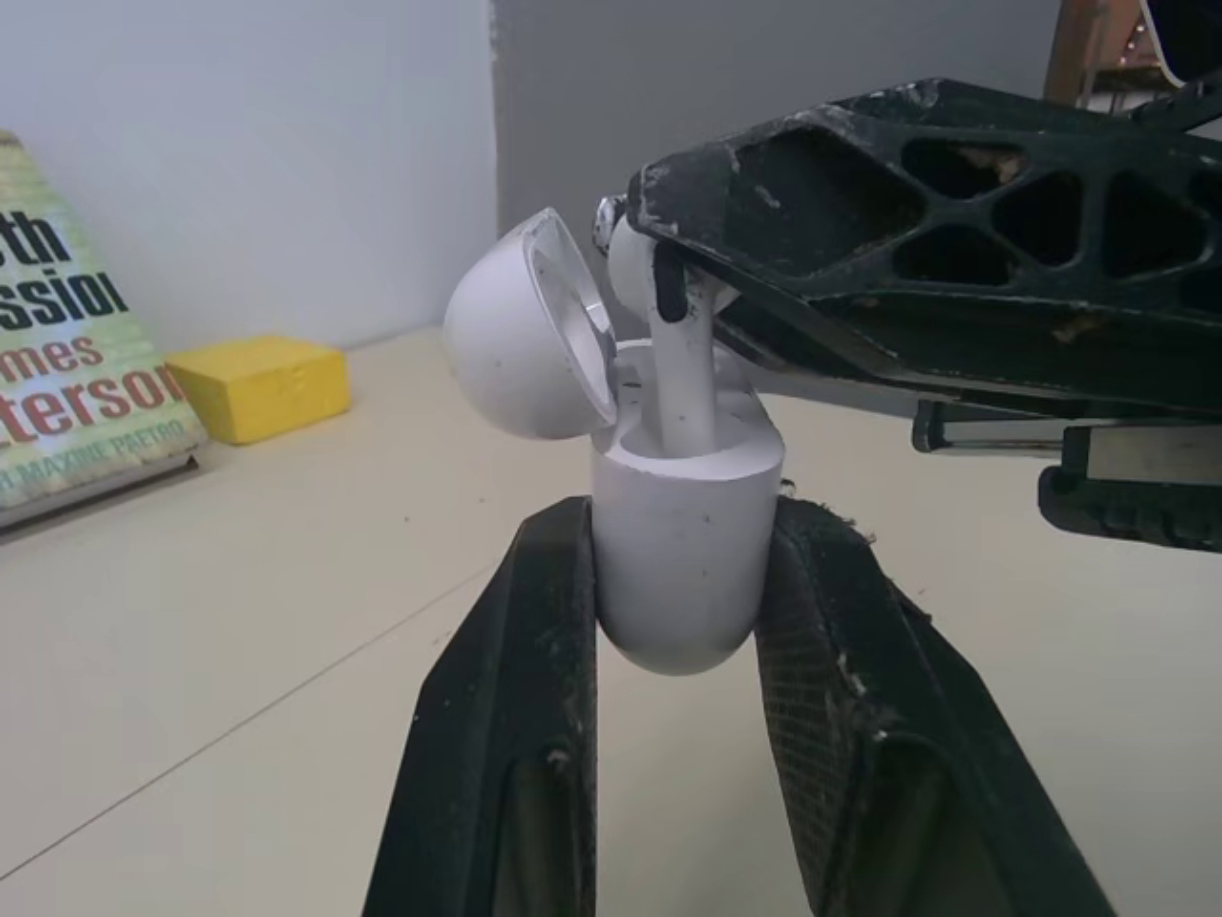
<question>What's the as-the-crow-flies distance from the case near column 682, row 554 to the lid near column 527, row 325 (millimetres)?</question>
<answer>Approximately 28 mm.</answer>
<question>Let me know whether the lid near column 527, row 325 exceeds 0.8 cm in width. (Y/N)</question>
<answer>Y.</answer>
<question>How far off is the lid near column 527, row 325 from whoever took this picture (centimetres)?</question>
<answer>Approximately 7.2 cm.</answer>
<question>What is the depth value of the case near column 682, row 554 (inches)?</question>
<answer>Approximately 3.0 in.</answer>
